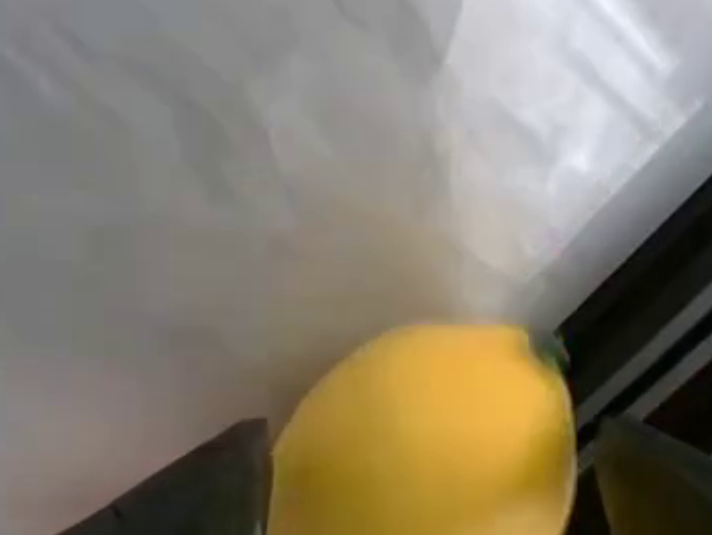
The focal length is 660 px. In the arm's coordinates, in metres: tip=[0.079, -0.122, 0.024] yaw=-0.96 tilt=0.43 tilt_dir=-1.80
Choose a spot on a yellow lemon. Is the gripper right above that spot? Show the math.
Yellow lemon: pixel (421, 495)
Going straight down, the gripper lands at: (429, 448)
Error right in the image: about -0.004 m
Error up in the image: about -0.004 m
Image right, in the arm's axes = (cos(yaw), sin(yaw)) = (cos(-0.96), sin(-0.96)) = (0.574, -0.819)
Image up, in the arm's axes = (-sin(yaw), cos(yaw)) = (0.819, 0.574)
Move = error right * image right + error up * image up = -0.004 * (0.574, -0.819) + (-0.004) * (0.819, 0.574) = (-0.006, 0.001) m
New position = tip + move = (0.079, -0.122) + (-0.006, 0.001) = (0.073, -0.121) m
Distance to move = sqrt((-0.006)^2 + 0.001^2) = 0.006 m
Lined up (within 0.02 m)? 0.006 < 0.02, so yes
